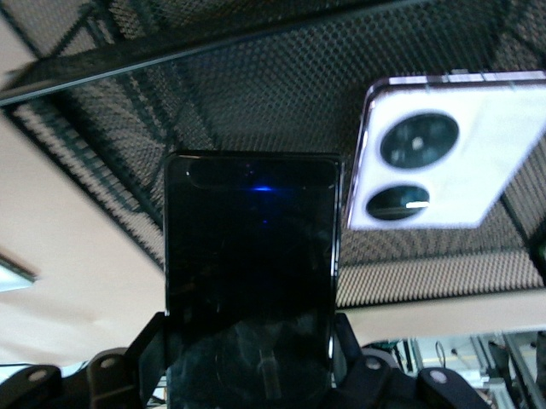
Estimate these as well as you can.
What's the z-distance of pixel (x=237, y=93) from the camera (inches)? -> 10.7 in
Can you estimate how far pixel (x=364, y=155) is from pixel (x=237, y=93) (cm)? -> 15.7 cm
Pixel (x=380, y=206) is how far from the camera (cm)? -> 17.3 cm
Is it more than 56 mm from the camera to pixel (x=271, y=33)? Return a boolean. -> true
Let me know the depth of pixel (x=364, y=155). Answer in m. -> 0.151 m
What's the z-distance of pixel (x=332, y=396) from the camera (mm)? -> 88 mm
